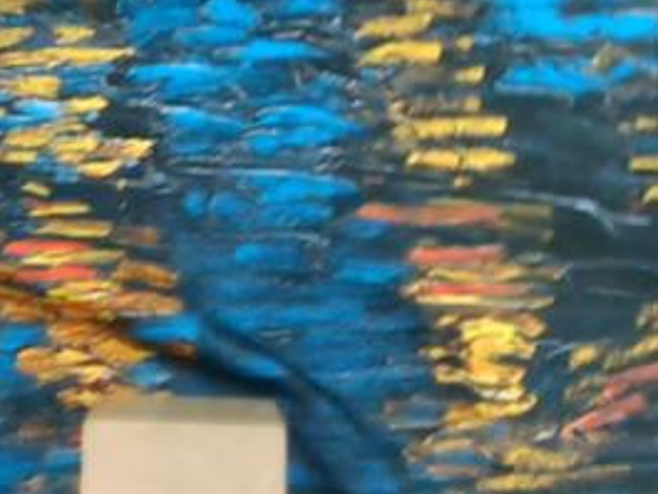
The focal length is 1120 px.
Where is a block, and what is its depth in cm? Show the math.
Position in the image: (187, 455)
Edges: (84, 456), (287, 470)
Span in the image = √((287 − 84)² + (470 − 456)²) = 203 px
True span ≈ 6.0 cm
Depth = focal length × true span / span in the image = 1120 × 6.0 / 203 = 33.1 cm
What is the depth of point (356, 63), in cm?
38.7
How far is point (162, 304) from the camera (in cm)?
38.0
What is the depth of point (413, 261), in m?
0.386
